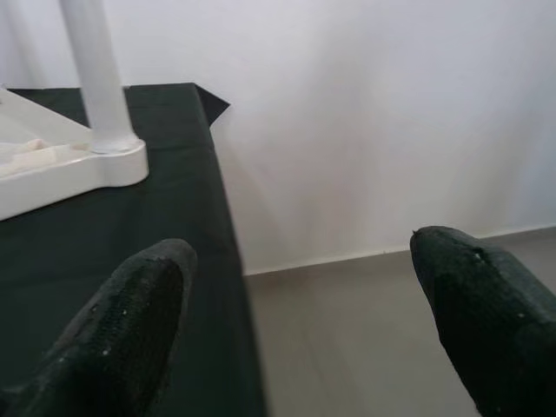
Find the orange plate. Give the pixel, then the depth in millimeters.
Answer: Not in view.
What distance is there between the surface at x=125, y=383 and the surface at x=470, y=271 in millimeters? Roughly is fine.
Answer: 69
I want to know how far the surface at x=130, y=342 is from the camera. Answer in millimeters. Roughly is fine.
Answer: 63
